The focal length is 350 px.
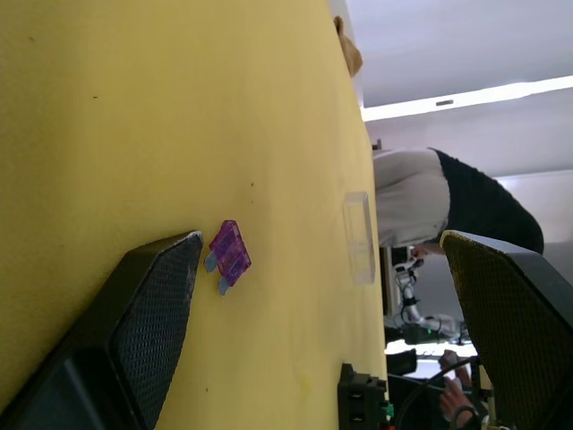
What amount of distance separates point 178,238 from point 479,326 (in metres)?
0.073

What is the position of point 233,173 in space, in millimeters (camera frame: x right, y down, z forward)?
(-21, -16, 137)

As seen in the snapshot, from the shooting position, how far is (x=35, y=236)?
0.205ft

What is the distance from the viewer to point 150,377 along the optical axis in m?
0.066

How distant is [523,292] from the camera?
0.066m

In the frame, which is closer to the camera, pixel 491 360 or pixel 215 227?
pixel 491 360

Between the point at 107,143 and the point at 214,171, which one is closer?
the point at 107,143

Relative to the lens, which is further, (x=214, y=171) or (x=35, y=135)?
(x=214, y=171)

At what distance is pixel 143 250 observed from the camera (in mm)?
74

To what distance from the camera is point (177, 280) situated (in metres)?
0.078

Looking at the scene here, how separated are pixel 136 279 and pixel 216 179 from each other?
64 mm

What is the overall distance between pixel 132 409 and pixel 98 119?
0.061 m

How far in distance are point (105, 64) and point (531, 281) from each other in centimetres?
10.3

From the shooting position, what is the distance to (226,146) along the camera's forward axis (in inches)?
5.26

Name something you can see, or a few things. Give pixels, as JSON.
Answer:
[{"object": "clear cover", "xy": [360, 236]}]

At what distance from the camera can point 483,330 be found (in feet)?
0.256

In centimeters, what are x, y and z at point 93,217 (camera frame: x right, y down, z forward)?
(-4.2, 0.1, 7.5)

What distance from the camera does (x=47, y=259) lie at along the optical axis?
6.4 centimetres
